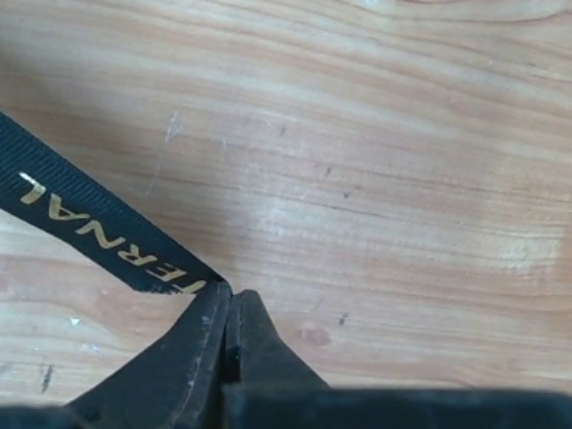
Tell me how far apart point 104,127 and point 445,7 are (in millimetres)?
91

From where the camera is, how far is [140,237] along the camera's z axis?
0.455 feet

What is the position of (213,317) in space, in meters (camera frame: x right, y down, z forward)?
(-0.014, 0.019, 0.115)

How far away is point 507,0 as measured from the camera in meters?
0.162

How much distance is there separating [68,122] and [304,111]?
58 millimetres

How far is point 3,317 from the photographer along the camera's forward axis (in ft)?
0.500

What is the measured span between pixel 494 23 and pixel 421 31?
20mm

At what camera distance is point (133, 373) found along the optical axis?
88 mm

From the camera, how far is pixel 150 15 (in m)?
0.145

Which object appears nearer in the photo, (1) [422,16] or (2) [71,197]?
(2) [71,197]

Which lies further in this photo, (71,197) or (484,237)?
(484,237)

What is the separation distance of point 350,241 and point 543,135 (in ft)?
0.199

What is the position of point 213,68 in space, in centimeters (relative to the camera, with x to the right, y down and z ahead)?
(-1.8, -3.5, 15.1)

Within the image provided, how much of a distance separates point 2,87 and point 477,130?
0.120 metres

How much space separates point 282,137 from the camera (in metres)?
0.158

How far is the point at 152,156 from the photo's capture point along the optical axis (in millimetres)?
152

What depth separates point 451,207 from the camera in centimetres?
17.2

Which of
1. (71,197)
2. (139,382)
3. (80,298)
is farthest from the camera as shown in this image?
(80,298)

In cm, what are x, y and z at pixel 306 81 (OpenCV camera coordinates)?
(0.5, -3.3, 15.6)

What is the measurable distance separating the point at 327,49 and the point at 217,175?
4.2cm

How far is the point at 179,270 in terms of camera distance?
0.145m

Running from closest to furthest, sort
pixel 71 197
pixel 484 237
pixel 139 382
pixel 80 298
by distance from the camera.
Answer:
pixel 139 382 → pixel 71 197 → pixel 80 298 → pixel 484 237
